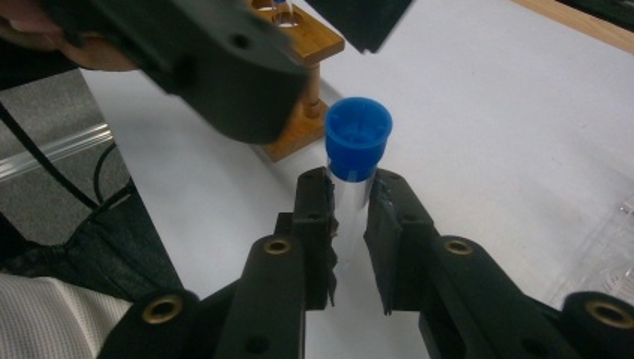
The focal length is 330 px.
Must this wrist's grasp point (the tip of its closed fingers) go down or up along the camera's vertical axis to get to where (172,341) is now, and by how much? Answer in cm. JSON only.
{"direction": "down", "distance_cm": 1.8}

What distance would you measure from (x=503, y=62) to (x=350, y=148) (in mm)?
364

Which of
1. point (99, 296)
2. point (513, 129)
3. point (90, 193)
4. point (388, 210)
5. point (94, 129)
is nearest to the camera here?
point (388, 210)

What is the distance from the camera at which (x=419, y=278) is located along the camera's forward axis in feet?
0.253

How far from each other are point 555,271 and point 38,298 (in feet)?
1.141

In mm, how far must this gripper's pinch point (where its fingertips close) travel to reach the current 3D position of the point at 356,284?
115

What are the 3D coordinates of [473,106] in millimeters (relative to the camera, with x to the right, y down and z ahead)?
(149, -69, 308)

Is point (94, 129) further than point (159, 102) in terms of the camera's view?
Yes

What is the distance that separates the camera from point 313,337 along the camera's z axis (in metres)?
0.190

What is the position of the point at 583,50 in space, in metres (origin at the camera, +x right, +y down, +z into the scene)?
(0.301, -0.145, 0.363)

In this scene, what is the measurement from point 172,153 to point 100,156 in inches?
39.16

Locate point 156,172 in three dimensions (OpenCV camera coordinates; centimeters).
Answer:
(-12.8, -0.5, 25.9)

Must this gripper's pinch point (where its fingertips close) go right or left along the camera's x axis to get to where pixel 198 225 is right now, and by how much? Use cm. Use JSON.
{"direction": "left", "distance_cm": 9.3}

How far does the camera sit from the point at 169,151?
0.272 meters

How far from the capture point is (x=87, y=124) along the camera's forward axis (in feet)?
3.754

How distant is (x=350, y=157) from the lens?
7.0 cm

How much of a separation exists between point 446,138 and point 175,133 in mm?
237

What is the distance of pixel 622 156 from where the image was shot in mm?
272

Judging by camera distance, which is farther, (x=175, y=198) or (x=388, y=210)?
(x=175, y=198)

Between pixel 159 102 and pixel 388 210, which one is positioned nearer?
pixel 388 210

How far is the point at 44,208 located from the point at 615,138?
1.255m

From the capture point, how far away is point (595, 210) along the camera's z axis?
0.792 feet

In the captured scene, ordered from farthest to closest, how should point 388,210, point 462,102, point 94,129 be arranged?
1. point 94,129
2. point 462,102
3. point 388,210

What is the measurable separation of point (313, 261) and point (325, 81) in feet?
0.914

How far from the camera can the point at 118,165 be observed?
1058 mm

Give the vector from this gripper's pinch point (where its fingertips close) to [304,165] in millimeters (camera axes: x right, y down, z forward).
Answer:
(-19, -18, 154)

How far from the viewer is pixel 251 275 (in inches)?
2.40
